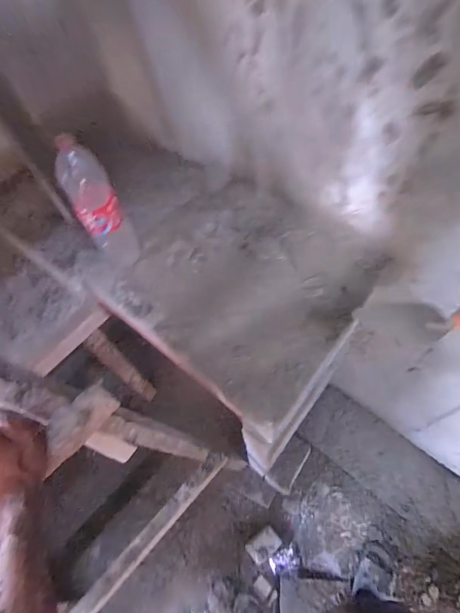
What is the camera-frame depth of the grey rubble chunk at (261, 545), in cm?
127.5
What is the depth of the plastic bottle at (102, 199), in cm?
72.6
